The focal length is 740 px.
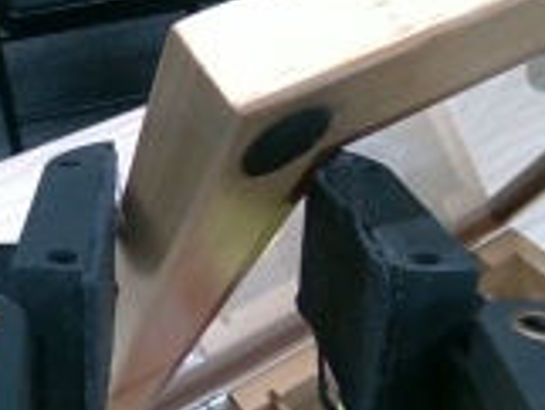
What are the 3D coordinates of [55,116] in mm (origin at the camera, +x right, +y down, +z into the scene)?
(-468, -190, 1531)

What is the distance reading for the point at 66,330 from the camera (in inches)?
2.98

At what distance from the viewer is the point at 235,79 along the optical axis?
0.076m

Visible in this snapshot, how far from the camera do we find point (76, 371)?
0.252ft

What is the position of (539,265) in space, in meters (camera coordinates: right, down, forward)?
(0.116, 0.026, 0.350)

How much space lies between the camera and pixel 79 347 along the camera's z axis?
0.076 metres

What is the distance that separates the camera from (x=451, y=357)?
79mm

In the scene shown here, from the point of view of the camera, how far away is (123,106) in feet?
5.179

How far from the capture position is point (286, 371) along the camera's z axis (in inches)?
11.64

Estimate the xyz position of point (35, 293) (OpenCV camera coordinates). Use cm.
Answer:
(-2.5, 0.9, 7.4)

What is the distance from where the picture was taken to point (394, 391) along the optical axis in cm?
8.1

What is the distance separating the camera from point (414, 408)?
8.3cm
